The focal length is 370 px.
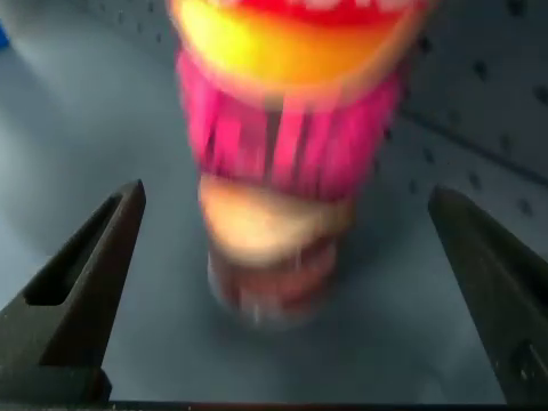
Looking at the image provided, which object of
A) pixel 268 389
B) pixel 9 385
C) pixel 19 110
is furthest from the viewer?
pixel 19 110

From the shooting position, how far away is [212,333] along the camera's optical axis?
197mm

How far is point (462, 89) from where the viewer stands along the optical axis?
143 millimetres

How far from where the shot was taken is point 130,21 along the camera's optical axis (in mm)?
302

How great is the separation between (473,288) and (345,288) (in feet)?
0.396

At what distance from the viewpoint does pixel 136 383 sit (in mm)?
181

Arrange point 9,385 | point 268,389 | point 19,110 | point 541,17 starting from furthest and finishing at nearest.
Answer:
point 19,110
point 268,389
point 541,17
point 9,385

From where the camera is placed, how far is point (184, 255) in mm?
222

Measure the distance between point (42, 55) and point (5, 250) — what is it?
7.66 inches

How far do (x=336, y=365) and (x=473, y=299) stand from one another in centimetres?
11.1

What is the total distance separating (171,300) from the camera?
0.206 m

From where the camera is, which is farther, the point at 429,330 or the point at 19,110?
the point at 19,110

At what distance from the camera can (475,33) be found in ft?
0.417

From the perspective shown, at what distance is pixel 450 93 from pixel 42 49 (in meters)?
0.339

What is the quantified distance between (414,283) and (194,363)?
13.1 centimetres

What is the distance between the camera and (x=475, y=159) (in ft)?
0.529

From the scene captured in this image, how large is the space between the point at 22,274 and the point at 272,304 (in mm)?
144

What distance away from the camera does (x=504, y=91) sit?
5.31 inches

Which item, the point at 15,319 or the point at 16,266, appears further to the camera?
the point at 16,266

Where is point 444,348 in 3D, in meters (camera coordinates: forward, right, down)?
(0.199, 0.090, 0.076)

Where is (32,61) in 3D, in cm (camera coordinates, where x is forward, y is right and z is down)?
(31.6, -21.0, -12.6)

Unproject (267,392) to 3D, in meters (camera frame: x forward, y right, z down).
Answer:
(0.182, -0.003, 0.092)

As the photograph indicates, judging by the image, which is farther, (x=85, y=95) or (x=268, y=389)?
(x=85, y=95)
